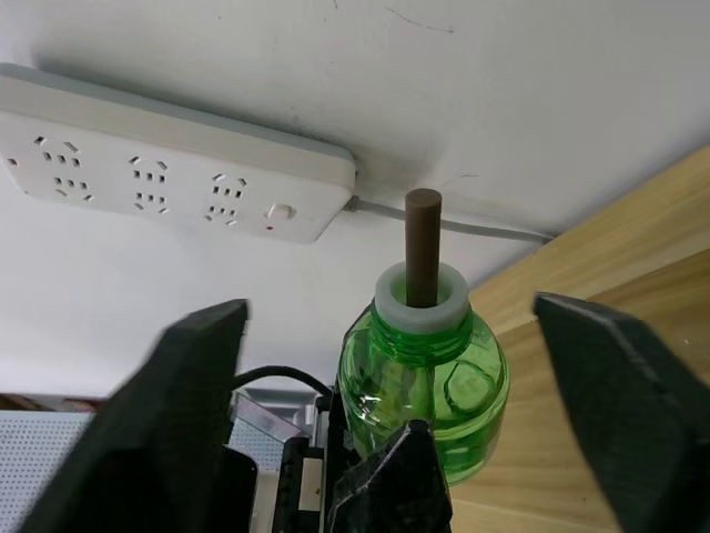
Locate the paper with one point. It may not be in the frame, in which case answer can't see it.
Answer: can't see it
is there a brown wick here
Yes or no?
Answer: Yes.
What's the range from the camera to pixel x=643, y=363?
Answer: About 3 inches.
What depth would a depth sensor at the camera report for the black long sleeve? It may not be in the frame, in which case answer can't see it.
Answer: can't see it
